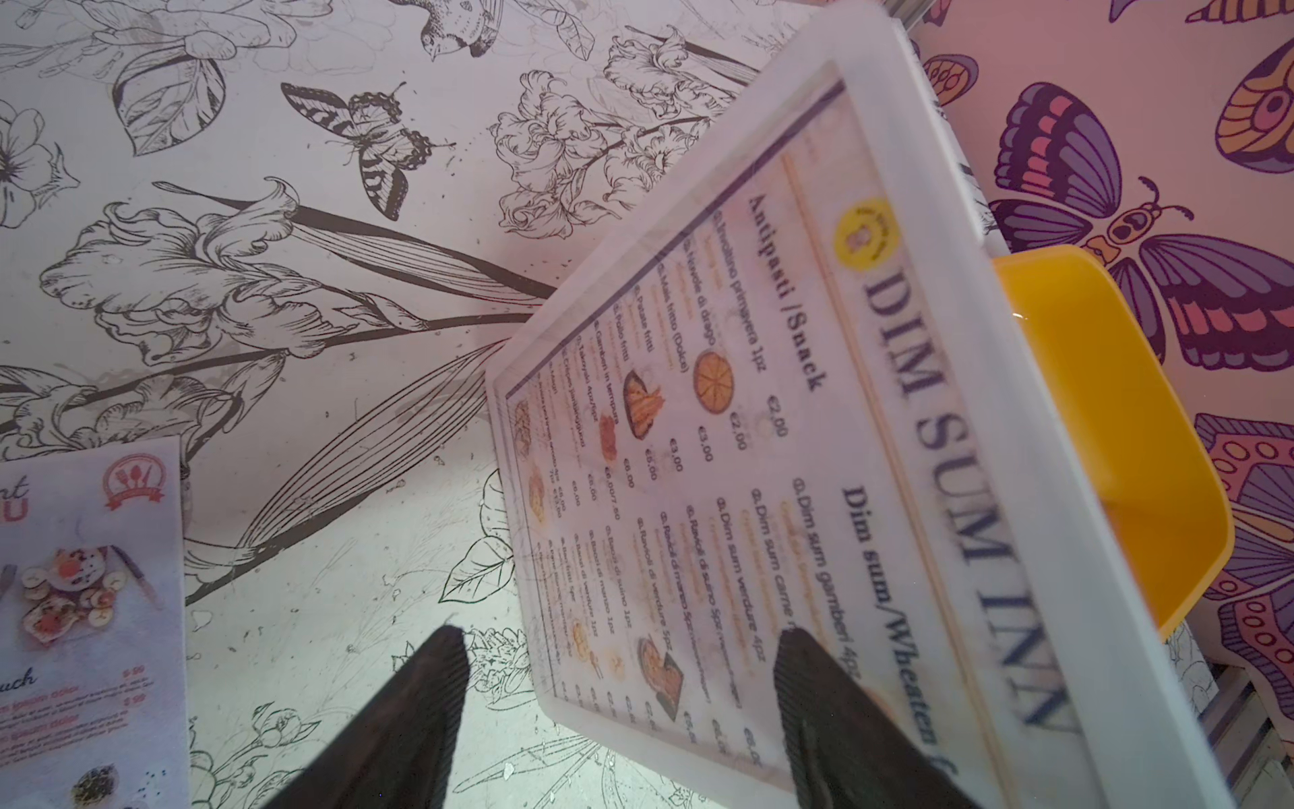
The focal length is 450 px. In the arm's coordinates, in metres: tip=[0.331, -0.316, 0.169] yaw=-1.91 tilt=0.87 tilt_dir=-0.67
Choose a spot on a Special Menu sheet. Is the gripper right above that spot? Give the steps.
Special Menu sheet: pixel (91, 591)
Spot straight below the gripper: (523, 604)
Gap right in the picture ~ -0.172 m
Gap up in the picture ~ 0.008 m
Picture right, in the arm's axes = (cos(yaw), sin(yaw)) = (cos(-1.91), sin(-1.91)) = (-0.333, -0.943)
Picture up, in the arm's axes = (-sin(yaw), cos(yaw)) = (0.943, -0.333)
Move = gap right * picture right + gap up * picture up = -0.172 * (-0.333, -0.943) + 0.008 * (0.943, -0.333) = (0.065, 0.160) m
Goal = tip + move = (0.331, -0.316) + (0.065, 0.160) = (0.396, -0.156) m
Length of the move = sqrt(0.065**2 + 0.160**2) = 0.173 m
Lined up (within 0.02 m)? 0.173 >= 0.02, so no
